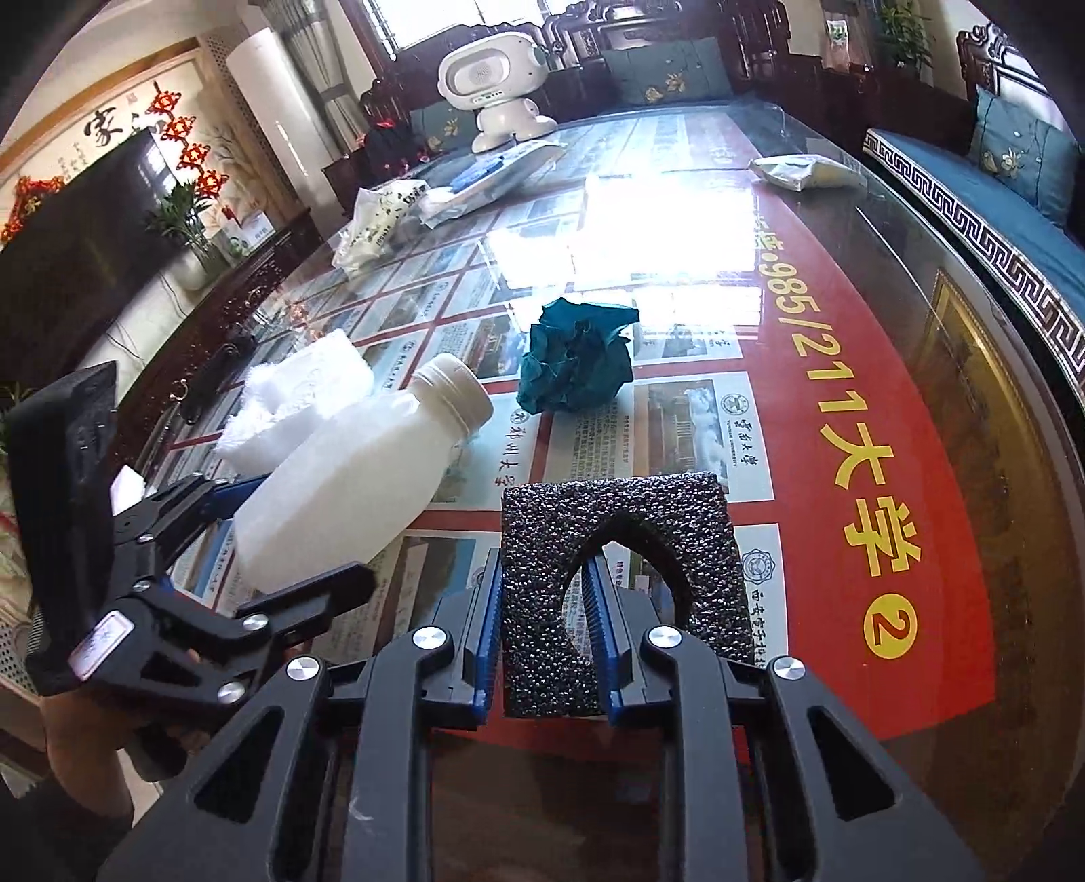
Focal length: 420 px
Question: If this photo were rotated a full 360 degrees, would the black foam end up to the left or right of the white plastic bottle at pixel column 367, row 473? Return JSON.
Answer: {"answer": "right"}

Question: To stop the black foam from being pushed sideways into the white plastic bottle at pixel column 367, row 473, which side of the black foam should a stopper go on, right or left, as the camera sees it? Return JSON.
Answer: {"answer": "left"}

